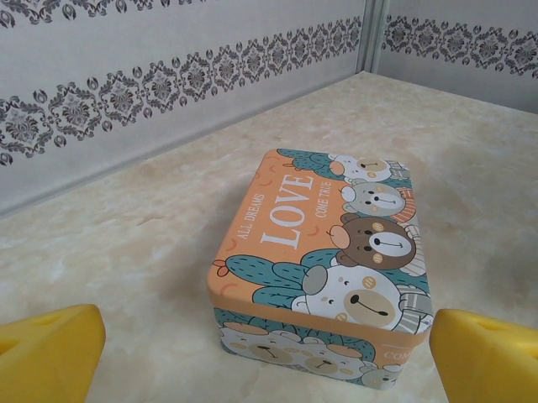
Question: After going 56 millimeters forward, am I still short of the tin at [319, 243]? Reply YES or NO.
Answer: YES

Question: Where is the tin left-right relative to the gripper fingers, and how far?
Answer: right 35 millimeters

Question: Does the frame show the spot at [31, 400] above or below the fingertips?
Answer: below

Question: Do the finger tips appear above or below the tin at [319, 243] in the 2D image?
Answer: below

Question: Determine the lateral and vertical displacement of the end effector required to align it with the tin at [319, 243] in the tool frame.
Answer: right 35 millimeters / down 47 millimeters

